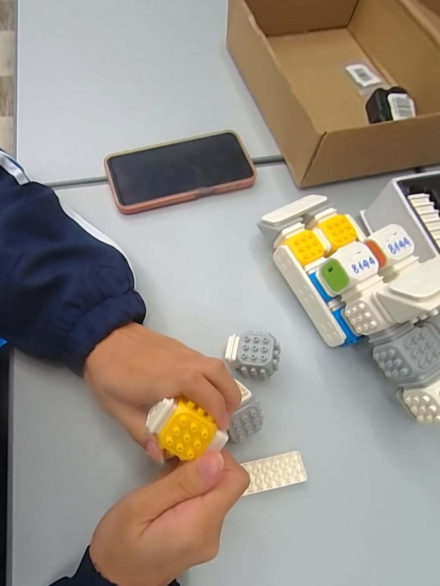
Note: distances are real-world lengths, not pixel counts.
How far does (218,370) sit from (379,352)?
0.139m

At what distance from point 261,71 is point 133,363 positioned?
40.2 centimetres

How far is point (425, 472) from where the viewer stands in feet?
0.876

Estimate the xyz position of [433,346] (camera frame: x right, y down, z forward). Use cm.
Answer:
(15.7, 4.4, 24.0)

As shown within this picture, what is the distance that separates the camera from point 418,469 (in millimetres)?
267

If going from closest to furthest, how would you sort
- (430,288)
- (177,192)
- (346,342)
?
(430,288) < (346,342) < (177,192)

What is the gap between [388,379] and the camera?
29.9 cm

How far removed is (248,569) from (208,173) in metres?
0.391

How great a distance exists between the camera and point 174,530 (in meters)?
0.156

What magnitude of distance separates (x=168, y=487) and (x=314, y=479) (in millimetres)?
141

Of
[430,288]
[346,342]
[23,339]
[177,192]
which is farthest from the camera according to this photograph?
[177,192]

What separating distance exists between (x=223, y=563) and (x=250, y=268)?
0.268 m

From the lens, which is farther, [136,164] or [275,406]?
[136,164]

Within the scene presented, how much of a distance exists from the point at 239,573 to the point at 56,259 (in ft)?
0.952

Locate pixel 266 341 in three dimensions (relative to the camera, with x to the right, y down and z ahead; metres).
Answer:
(0.038, 0.044, 0.258)

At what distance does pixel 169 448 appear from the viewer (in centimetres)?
17.9

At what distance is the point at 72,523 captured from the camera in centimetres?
21.3

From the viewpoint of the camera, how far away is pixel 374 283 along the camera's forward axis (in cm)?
25.5

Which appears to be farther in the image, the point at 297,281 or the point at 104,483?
the point at 297,281

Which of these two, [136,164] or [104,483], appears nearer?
[104,483]

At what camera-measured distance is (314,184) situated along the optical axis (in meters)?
0.397

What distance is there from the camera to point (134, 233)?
0.345m

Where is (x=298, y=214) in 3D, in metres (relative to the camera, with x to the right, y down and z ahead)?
(0.074, -0.072, 0.318)
